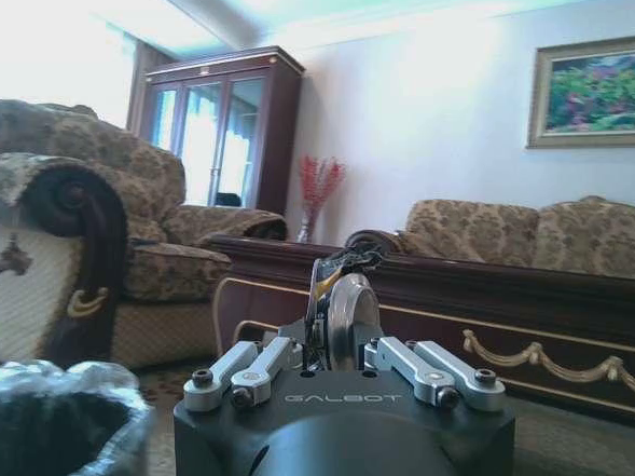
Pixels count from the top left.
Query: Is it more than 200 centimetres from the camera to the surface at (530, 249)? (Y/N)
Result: Y.
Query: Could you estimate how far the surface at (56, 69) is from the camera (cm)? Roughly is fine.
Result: Roughly 346 centimetres.
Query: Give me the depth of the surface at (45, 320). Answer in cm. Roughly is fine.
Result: About 114 centimetres from the camera.
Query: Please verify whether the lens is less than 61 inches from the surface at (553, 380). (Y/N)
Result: Y.
